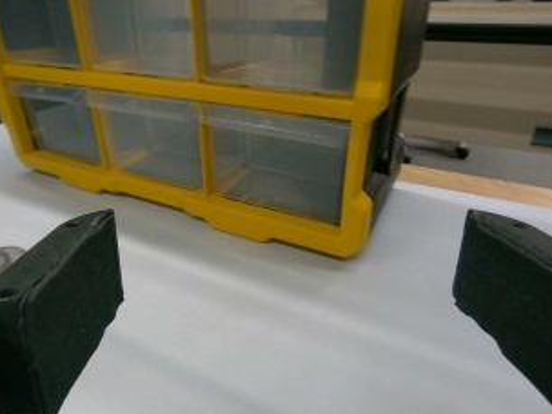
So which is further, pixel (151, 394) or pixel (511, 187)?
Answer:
pixel (511, 187)
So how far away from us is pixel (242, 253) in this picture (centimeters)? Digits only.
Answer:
30.2
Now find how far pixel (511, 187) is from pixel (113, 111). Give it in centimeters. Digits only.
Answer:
42.7
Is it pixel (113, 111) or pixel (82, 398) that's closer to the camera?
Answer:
pixel (82, 398)
